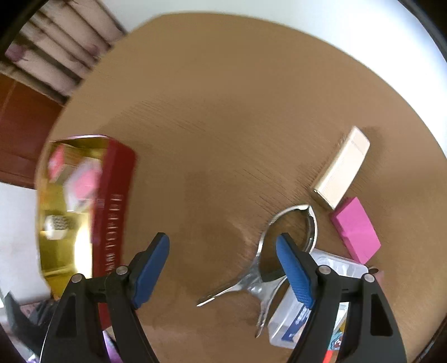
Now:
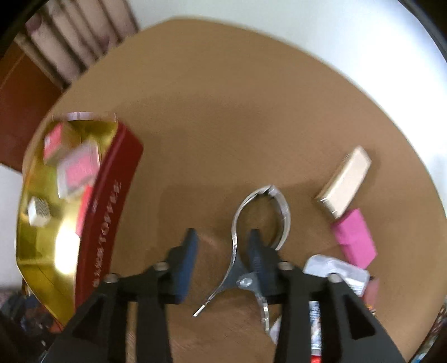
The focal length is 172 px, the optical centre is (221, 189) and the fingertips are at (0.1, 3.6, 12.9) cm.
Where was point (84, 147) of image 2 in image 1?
[86, 164]
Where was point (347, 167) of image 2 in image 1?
[343, 152]
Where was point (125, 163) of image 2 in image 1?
[122, 174]
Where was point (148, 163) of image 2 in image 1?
[146, 169]
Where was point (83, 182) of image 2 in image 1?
[89, 195]
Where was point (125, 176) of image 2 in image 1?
[123, 186]
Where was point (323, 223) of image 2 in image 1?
[321, 215]
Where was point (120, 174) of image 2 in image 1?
[118, 185]
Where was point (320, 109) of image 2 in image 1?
[312, 89]
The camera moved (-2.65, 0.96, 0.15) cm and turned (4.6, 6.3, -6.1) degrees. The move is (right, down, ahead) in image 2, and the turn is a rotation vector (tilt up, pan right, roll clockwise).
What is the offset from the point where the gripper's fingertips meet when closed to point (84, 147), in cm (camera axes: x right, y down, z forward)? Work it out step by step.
Match in image 1: (86, 164)
Lens distortion: too large to triangulate
Depth ≈ 15.2 cm
Right of the camera ≈ -16.4 cm
Down from the camera ≈ -5.1 cm
From the fingertips = (right, down, depth) - fingertips = (-16.4, -5.1, 15.2) - (0.1, 3.6, 12.9) = (-16.5, -8.7, 2.3) cm
Between the fingers? no
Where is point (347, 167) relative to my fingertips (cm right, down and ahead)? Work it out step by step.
Match in image 1: (343, 152)
Lens distortion: too large to triangulate
Depth ≈ 13.6 cm
Right of the camera ≈ 12.5 cm
Down from the camera ≈ -2.2 cm
From the fingertips = (right, down, depth) - fingertips = (12.5, -2.2, 13.6) - (0.1, 3.6, 12.9) = (12.4, -5.8, 0.7) cm
Between the fingers? no
